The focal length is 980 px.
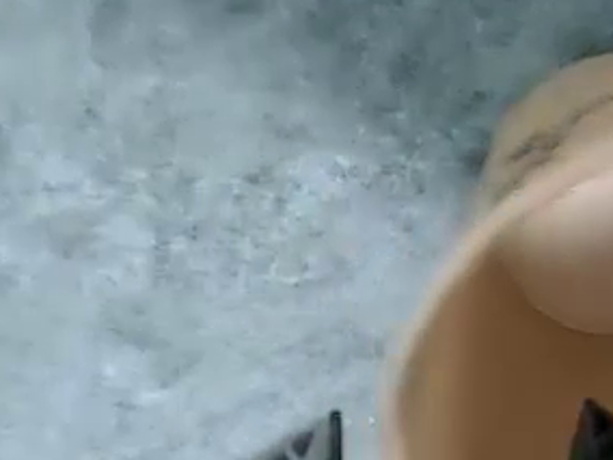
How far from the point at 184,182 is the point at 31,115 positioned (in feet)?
0.11

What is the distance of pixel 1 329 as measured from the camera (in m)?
0.23

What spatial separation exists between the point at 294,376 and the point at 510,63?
0.289 feet

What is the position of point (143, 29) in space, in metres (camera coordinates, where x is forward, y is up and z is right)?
(0.208, 0.040, -0.032)

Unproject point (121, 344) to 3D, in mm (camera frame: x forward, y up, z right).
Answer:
(234, -27, -42)

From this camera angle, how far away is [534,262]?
0.707 feet

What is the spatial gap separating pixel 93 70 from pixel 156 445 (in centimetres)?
9.1

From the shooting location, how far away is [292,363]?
9.09 inches

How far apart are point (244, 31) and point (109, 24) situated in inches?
1.07

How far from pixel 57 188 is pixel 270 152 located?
4.7 cm

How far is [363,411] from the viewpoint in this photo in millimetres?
234

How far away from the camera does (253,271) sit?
22.4cm

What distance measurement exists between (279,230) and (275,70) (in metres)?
0.04

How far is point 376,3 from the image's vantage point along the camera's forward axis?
0.20m

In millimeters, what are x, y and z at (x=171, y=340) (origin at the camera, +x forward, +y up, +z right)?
(232, -26, -31)

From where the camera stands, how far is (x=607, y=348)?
0.695 feet

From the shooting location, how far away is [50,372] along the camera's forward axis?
23.8 cm

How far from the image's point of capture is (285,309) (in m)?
0.23
